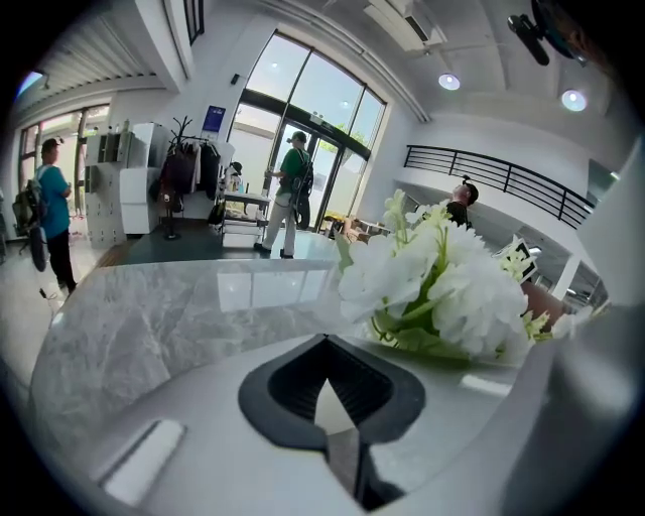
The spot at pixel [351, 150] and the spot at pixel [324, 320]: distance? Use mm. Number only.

4337

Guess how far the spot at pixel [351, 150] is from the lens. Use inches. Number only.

135.2

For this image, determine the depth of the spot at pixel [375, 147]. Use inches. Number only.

139.3

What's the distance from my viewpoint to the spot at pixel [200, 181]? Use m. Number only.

1.822

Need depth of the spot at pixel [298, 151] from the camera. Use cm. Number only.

164.2

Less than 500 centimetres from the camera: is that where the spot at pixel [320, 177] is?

yes

